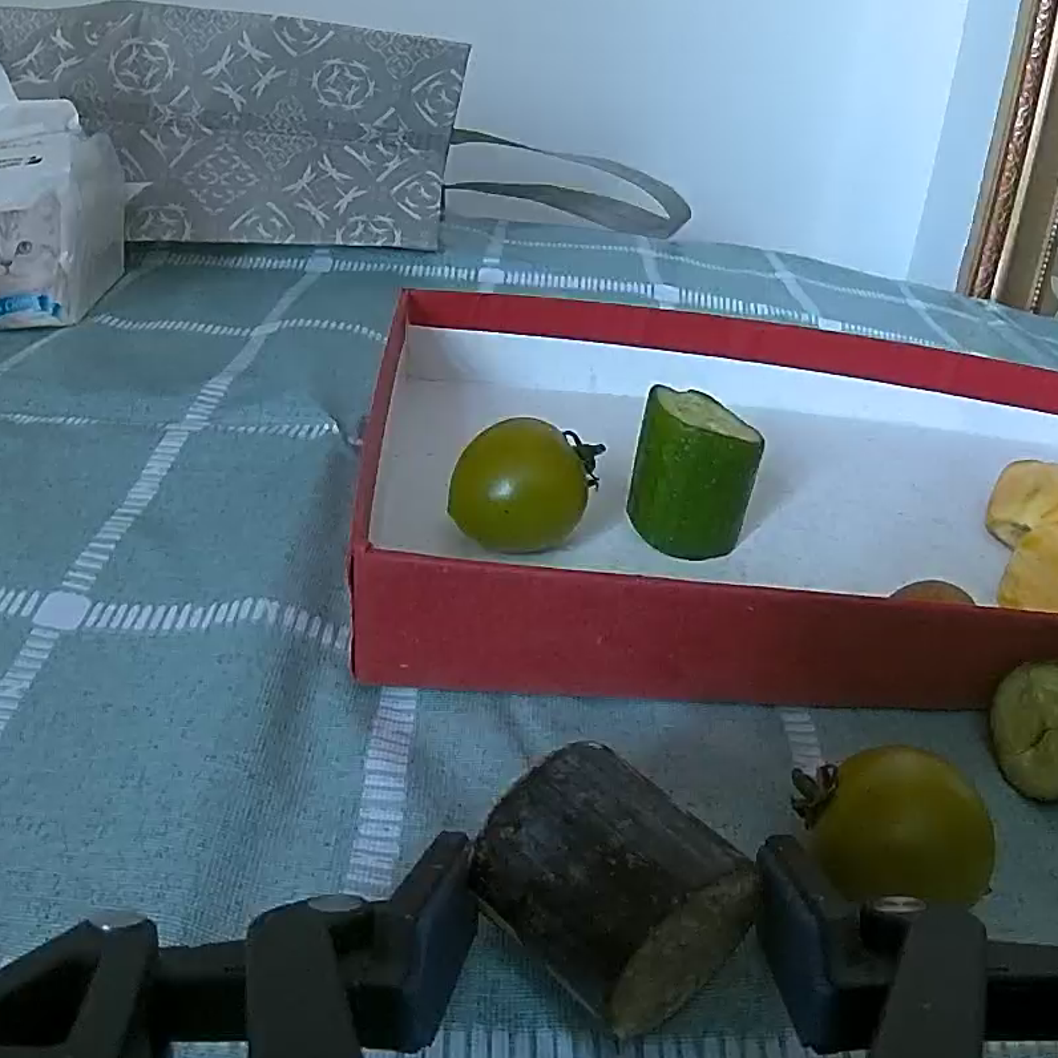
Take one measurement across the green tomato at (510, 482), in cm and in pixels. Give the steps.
Physical size ≈ 3.5 cm
Edge pixels: (459, 460), (583, 514)
Apparent size = √((583 - 459)² + (514 - 460)²) = 135 px
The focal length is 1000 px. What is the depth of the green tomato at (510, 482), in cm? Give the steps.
Depth = focal length · physical size / apparent size = 1000 · 3.5 / 135 = 25.9 cm
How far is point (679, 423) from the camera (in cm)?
25.6
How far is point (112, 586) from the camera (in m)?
0.225
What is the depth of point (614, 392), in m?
0.366
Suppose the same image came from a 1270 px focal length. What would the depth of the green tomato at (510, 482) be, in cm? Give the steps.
Depth = focal length · physical size / apparent size = 1270 · 3.5 / 135 = 32.9 cm
